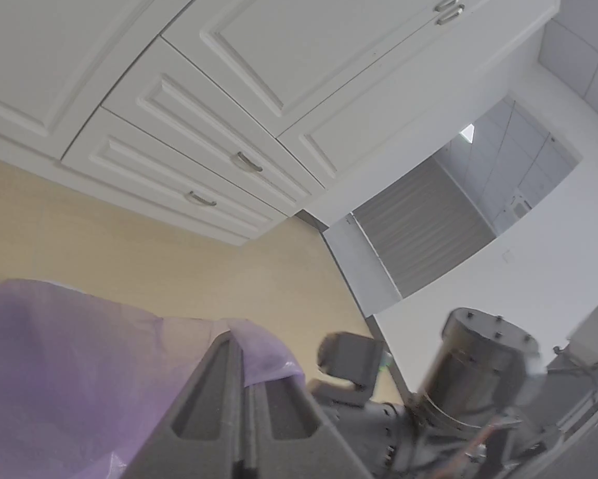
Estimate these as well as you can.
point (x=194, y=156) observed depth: 61.2 centimeters
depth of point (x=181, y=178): 65.7 centimeters
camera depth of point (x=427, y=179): 629.0 centimeters
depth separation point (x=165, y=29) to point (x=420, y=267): 572.0 centimeters
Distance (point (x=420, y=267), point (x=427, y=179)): 207.8 centimeters
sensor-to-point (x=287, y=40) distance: 45.6 centimeters
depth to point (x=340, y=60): 55.3 centimeters
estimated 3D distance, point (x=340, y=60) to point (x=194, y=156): 42.8 centimeters
